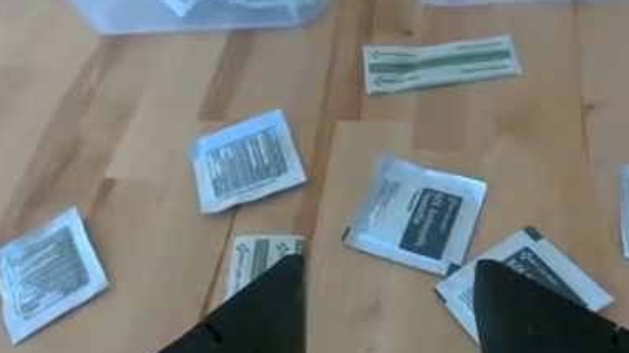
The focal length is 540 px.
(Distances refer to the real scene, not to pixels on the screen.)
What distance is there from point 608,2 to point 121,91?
0.312 m

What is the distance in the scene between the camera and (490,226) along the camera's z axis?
247 mm

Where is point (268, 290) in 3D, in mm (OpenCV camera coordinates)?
(-8, 19, 89)

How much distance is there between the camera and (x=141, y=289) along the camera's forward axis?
0.266m

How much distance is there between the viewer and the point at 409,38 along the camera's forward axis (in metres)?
0.334

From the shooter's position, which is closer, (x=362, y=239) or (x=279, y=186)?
(x=362, y=239)

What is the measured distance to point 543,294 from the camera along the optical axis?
86 mm

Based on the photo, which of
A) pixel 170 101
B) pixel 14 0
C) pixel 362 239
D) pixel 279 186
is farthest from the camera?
pixel 14 0

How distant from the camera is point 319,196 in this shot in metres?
0.278

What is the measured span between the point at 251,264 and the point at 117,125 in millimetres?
143

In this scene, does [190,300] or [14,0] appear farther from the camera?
[14,0]

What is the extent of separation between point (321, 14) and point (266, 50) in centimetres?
4.7

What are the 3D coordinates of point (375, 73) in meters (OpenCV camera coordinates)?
(0.037, -0.061, 0.320)

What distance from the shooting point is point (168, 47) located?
0.376m

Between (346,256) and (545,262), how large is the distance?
0.090 meters

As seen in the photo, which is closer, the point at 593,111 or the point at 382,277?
the point at 382,277

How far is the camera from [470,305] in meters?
0.226

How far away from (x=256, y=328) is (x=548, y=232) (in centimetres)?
20.2

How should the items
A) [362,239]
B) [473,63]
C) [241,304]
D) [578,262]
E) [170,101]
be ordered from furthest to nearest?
[170,101]
[473,63]
[362,239]
[578,262]
[241,304]

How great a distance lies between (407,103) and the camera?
0.995ft

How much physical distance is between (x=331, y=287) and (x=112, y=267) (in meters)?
0.114

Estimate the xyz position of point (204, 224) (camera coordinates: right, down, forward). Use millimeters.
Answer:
(-56, 25, 281)

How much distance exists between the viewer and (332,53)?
34.0 centimetres
